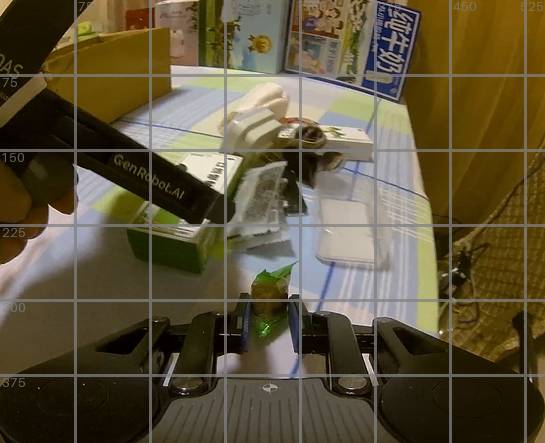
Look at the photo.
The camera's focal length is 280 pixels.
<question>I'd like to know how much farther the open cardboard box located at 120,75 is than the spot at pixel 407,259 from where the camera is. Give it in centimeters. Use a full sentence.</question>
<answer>The open cardboard box located at 120,75 is farther from the camera than the spot at pixel 407,259 by 11.9 cm.</answer>
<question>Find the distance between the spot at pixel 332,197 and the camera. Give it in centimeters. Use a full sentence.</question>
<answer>The picture puts the spot at pixel 332,197 at a depth of 27.0 cm.</answer>
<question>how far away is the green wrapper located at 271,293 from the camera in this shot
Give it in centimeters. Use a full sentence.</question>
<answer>The camera sees the green wrapper located at 271,293 at a depth of 13.1 cm.</answer>
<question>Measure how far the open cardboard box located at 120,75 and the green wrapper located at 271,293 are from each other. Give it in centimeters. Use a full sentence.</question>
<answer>The straight-line distance between the open cardboard box located at 120,75 and the green wrapper located at 271,293 is 40.1 cm.</answer>
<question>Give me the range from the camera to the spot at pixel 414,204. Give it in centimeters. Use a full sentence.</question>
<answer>The range from the camera to the spot at pixel 414,204 is 28.0 cm.</answer>
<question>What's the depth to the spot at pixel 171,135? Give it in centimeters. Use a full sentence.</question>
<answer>The z-distance from the camera to the spot at pixel 171,135 is 34.2 cm.</answer>
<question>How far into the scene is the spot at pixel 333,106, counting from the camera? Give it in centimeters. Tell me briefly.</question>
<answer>The depth of the spot at pixel 333,106 is 46.6 cm.</answer>
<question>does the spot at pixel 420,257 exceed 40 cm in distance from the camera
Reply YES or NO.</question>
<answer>NO.</answer>
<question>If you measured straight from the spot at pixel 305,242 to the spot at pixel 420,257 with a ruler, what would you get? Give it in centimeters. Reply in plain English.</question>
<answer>Straight-line distance, the spot at pixel 305,242 to the spot at pixel 420,257: 10.5 cm.</answer>
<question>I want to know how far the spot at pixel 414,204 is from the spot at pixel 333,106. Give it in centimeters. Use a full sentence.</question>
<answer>The spot at pixel 333,106 lies at a distance from the spot at pixel 414,204 of about 26.7 cm.</answer>
